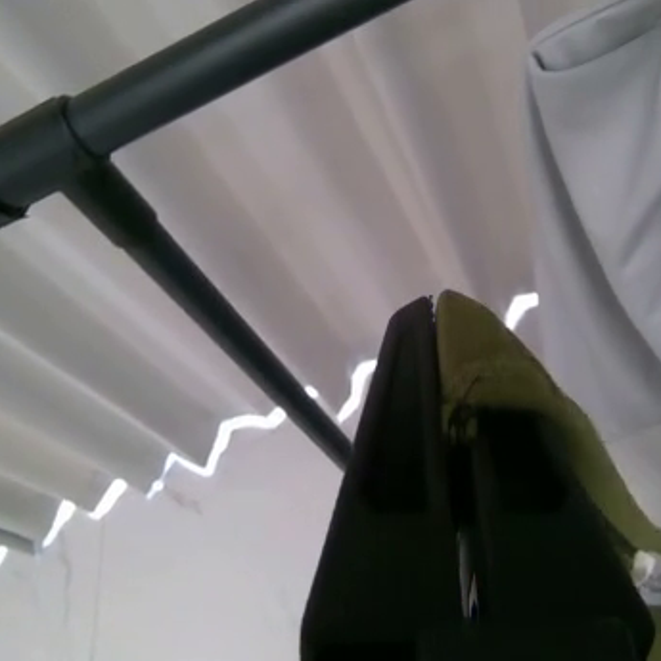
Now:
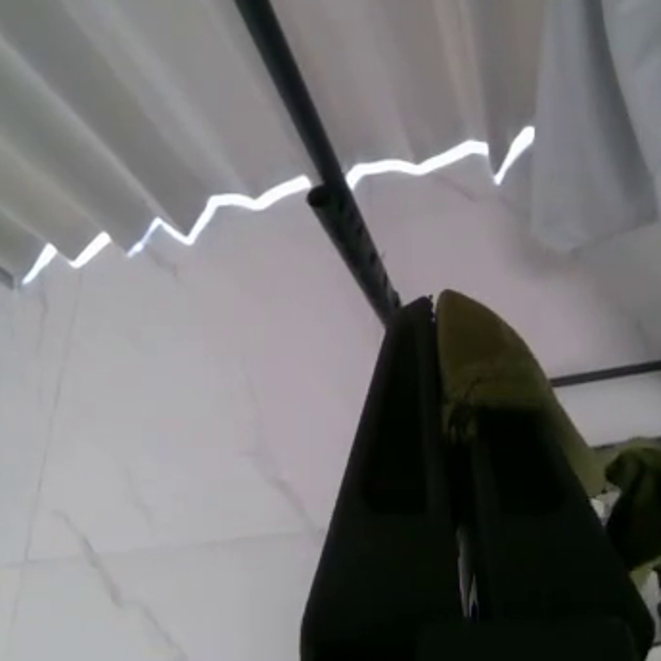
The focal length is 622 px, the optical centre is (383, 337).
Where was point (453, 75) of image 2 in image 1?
[436, 266]
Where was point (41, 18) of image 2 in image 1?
[37, 306]
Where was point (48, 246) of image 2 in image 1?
[65, 503]
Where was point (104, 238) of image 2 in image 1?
[120, 485]
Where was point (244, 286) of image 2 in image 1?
[270, 509]
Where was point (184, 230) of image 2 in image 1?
[201, 462]
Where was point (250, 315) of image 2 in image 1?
[282, 540]
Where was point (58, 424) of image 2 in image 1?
out of view
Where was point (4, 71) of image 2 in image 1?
[7, 359]
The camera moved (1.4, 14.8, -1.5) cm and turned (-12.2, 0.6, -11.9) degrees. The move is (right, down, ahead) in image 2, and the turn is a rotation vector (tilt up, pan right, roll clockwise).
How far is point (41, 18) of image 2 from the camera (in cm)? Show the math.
In image 1: (37, 306)
Lens distortion: too large to triangulate
Depth by eye ~ 108.2 cm
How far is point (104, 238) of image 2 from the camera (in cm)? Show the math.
In image 1: (120, 485)
Lens distortion: small
Corrected for the turn = (120, 485) rotated by (12.2, -0.6, 11.9) degrees = (106, 294)
Parallax in y = 294 - 238 = 56 px
Pixels from centre = 294 - 337 = -43 px
Depth = (focal length * move down - pixels from centre * move ahead) / parallax = (622 * 14.8 - (-43) * (-1.5)) / 56 = (9205.6 - 64.5) / 56 = 9141.1 / 56 = 163.2 cm
